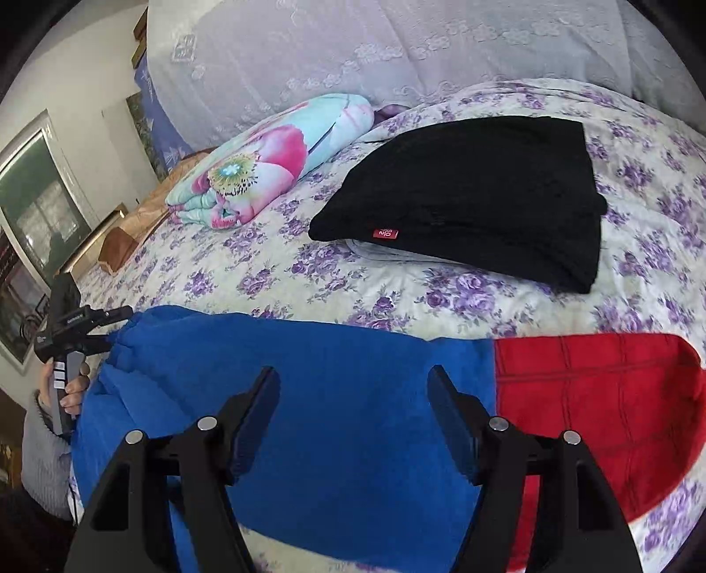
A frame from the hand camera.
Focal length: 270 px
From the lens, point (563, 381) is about 133 millimetres away.
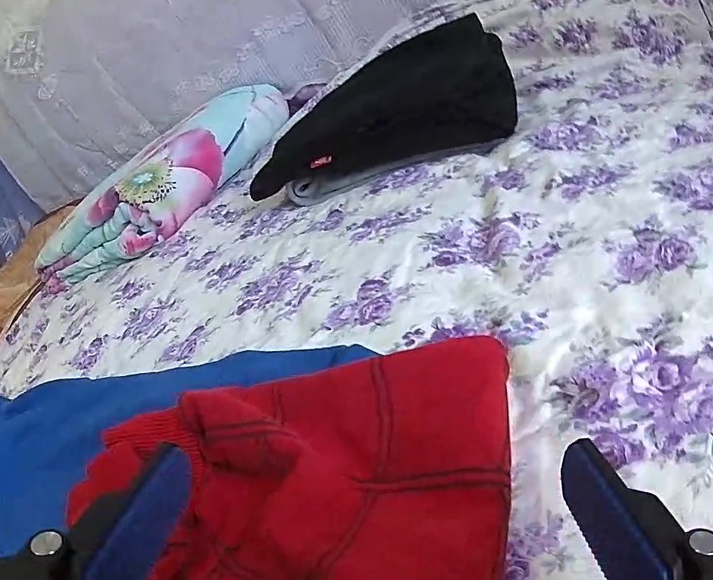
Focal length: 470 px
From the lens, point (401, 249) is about 306 millimetres away.
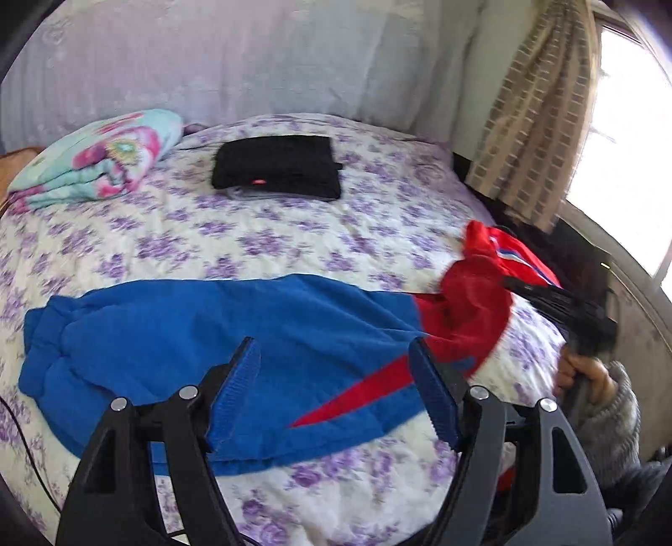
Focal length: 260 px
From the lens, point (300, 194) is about 527 millimetres away.
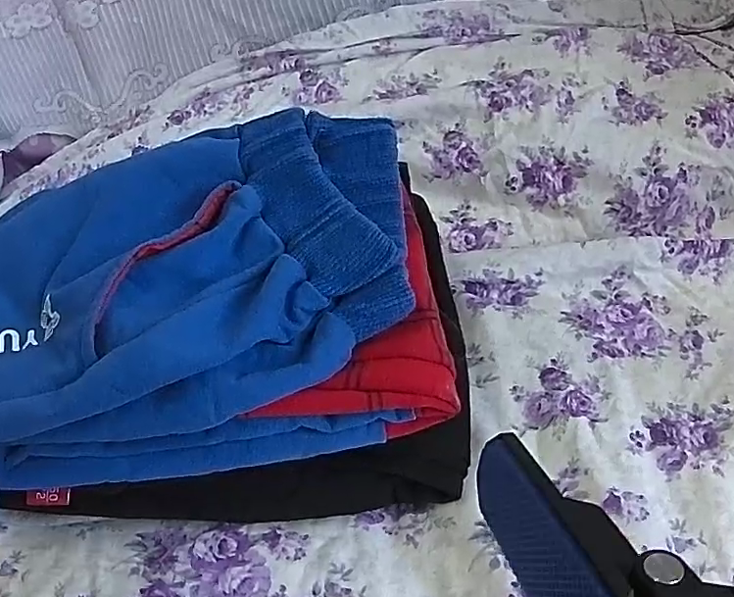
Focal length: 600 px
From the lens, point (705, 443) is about 272 millimetres away.
